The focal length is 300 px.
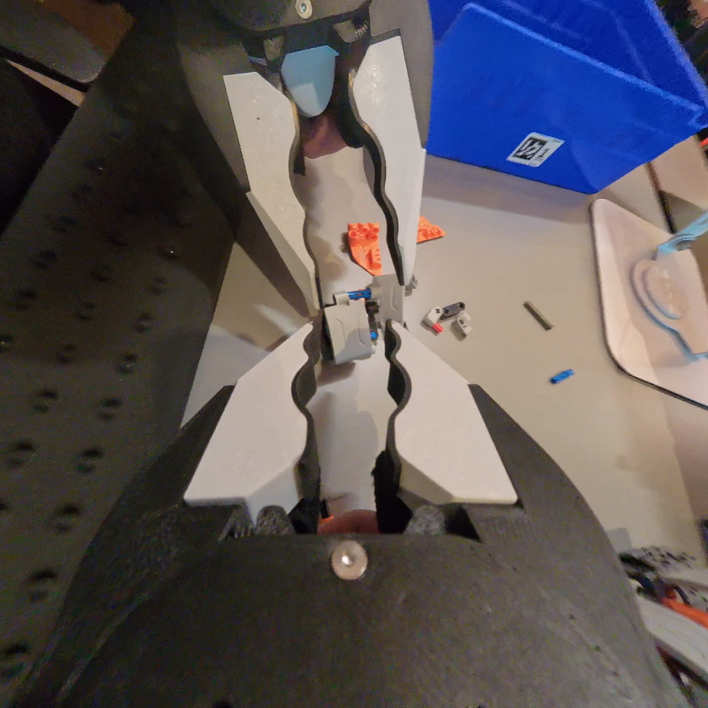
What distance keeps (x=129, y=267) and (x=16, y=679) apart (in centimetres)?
16.4

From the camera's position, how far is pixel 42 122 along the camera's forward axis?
167 millimetres

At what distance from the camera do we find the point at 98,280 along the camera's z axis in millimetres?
148

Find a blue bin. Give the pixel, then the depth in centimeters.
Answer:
[537, 92], 23.6 centimeters

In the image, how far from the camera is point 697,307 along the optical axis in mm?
347

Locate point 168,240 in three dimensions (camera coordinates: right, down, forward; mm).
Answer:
(-103, -62, 165)

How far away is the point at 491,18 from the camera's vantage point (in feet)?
0.611

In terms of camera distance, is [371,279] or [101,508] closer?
[101,508]

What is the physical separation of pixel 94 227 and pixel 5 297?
0.165 feet

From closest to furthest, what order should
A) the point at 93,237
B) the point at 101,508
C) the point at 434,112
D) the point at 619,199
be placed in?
the point at 101,508 < the point at 93,237 < the point at 434,112 < the point at 619,199

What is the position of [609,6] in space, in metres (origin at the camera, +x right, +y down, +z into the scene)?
(0.291, -0.395, 0.344)

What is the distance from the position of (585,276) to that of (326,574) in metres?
0.372

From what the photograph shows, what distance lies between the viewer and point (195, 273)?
16.7 cm

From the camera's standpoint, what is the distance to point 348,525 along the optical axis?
16.3 cm

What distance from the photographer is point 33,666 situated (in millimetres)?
103

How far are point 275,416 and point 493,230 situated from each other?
28.9 centimetres

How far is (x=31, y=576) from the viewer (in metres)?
0.110

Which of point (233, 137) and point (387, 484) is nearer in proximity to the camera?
point (233, 137)
